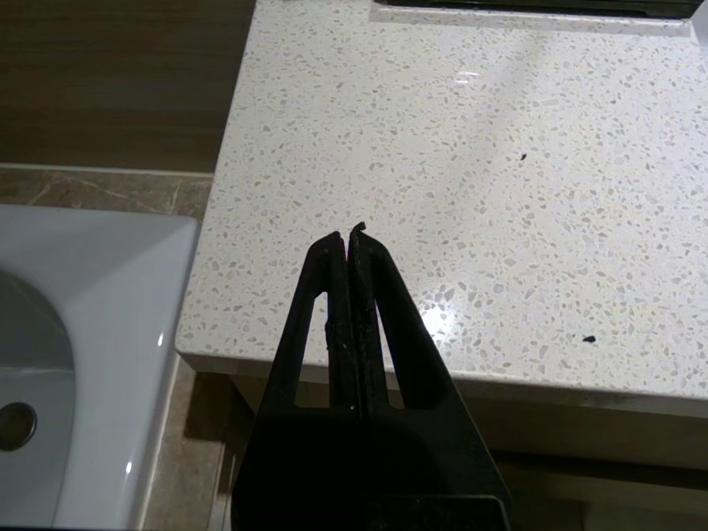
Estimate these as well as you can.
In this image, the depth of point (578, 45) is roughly 371mm.
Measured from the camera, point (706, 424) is 290mm away.
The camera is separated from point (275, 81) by 347mm.
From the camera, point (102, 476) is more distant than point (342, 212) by 118mm.
